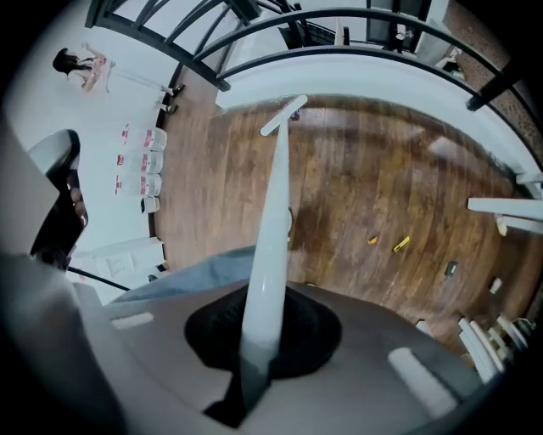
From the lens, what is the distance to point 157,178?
1.23 meters

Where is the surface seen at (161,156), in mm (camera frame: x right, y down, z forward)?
(-1294, -697, 1203)

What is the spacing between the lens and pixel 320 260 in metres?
0.61

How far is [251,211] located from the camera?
748 millimetres

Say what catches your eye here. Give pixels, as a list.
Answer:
- handle (264, 256)

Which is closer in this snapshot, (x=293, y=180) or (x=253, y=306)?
(x=253, y=306)

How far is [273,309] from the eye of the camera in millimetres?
72

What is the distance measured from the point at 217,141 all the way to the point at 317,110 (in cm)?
68.1

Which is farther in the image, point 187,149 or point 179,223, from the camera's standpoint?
point 179,223

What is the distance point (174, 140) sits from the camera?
3.570 ft

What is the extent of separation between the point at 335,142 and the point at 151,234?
2291mm

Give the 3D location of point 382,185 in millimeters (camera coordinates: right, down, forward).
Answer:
(502, -127, 450)

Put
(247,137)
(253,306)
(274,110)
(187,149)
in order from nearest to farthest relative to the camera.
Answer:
(253,306) < (274,110) < (247,137) < (187,149)

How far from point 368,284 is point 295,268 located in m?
0.40

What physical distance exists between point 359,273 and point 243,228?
0.70 m

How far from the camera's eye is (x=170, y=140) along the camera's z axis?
113.5 centimetres

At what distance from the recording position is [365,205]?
1.619 feet

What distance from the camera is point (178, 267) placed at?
1294 millimetres
